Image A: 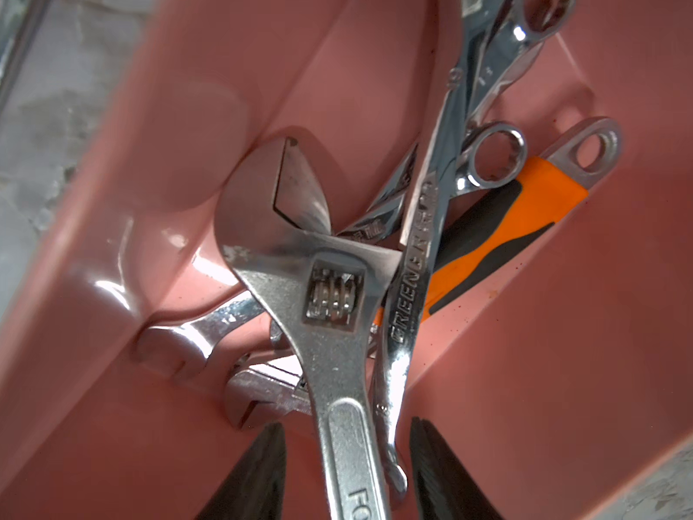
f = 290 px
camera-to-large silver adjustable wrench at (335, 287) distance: 4.0 in
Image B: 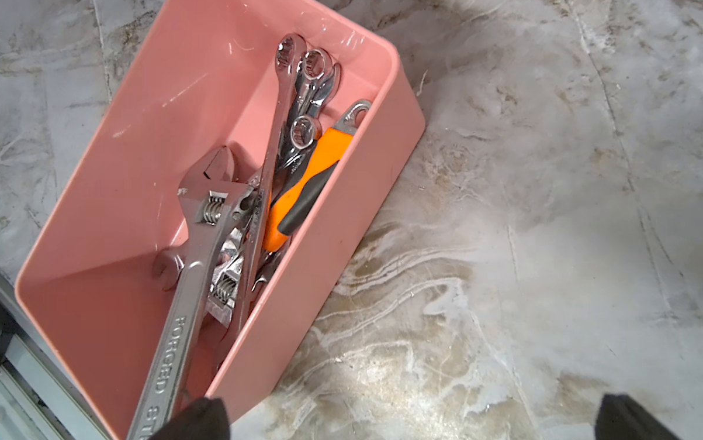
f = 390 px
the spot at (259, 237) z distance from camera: 10.6 in
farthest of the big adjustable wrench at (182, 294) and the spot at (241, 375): the big adjustable wrench at (182, 294)
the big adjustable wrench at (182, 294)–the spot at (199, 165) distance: 3.8 in
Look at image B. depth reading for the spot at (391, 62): 6.9 in
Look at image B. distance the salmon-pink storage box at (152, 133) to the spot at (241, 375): 6.3 in
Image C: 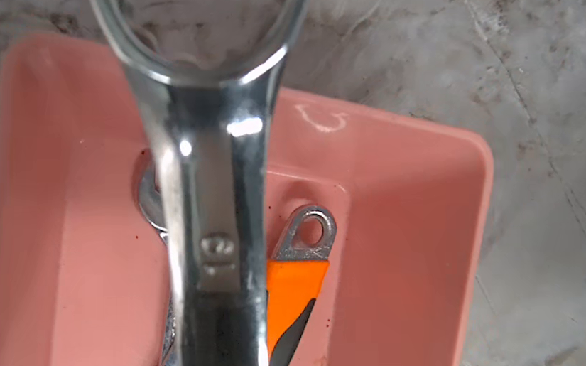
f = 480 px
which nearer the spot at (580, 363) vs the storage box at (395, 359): the storage box at (395, 359)
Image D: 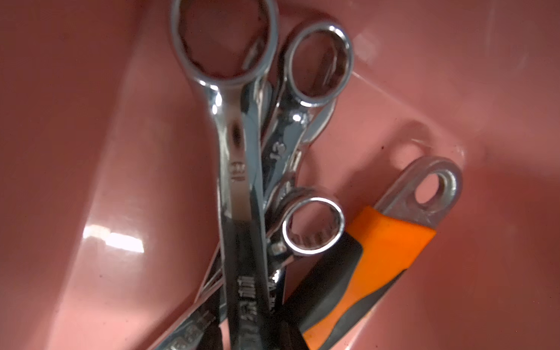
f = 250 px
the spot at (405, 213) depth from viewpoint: 3.5 in
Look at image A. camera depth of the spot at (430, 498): 2.9 in
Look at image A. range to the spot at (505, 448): 4.6 in
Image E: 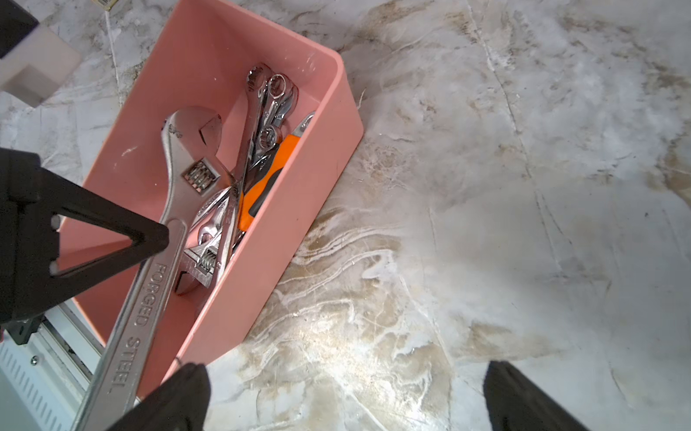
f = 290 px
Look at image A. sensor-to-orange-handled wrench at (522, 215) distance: 4.6 in
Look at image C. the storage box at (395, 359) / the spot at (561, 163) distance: 6.6 in
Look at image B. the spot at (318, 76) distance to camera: 10.9 in
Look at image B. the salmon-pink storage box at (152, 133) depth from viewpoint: 11.1 in
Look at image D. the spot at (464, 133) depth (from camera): 4.2 in
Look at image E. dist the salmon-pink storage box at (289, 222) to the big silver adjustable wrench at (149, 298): 3.9 in
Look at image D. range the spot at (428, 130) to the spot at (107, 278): 5.1 in
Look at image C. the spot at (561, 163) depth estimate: 11.7 in
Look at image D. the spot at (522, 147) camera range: 3.7 in
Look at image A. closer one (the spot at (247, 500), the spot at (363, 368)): the spot at (247, 500)
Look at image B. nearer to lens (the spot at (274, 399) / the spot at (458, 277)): the spot at (458, 277)
